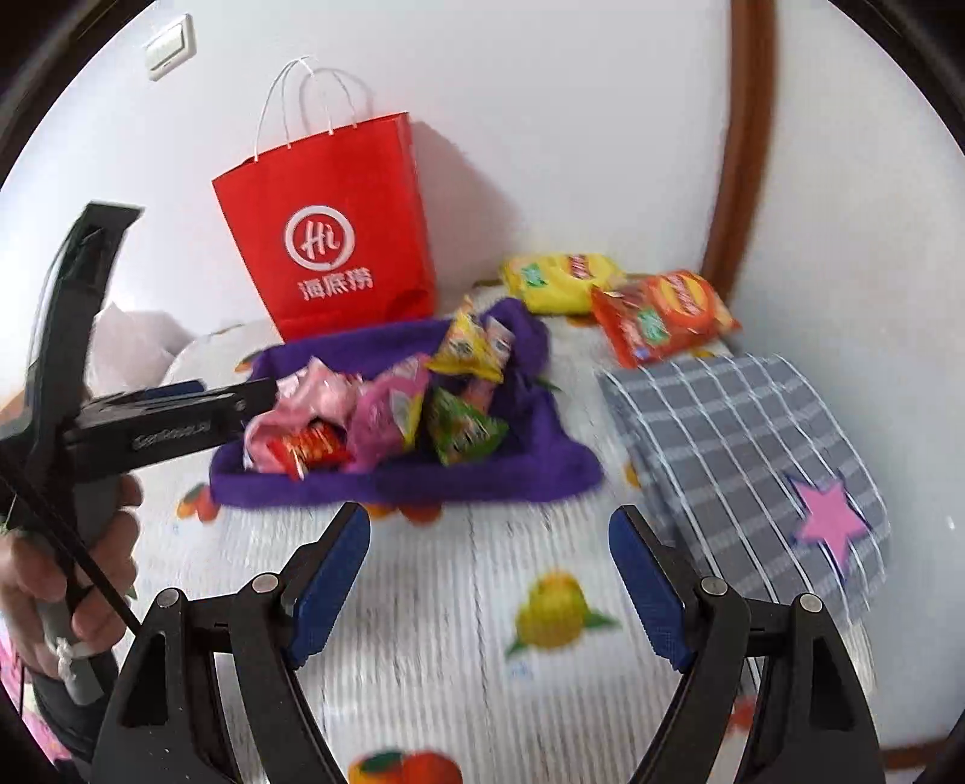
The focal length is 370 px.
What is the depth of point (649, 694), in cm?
19.0
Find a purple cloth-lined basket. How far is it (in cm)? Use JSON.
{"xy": [537, 464], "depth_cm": 29.2}
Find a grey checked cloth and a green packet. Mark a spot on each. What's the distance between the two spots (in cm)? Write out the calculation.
Grey checked cloth: at (718, 436), depth ≈ 30.4 cm
Green packet: at (464, 433), depth ≈ 31.6 cm
Offset in the image plane ≈ 23.9 cm
Depth offset = 31.6 - 30.4 = 1.2 cm
Distance = √(offset in the image plane² + depth offset²) = √(23.9² + 1.2²) = 23.9 cm
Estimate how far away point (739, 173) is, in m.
0.384
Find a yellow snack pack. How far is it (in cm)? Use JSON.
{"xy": [554, 284], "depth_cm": 45.4}
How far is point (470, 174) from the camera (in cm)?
42.9
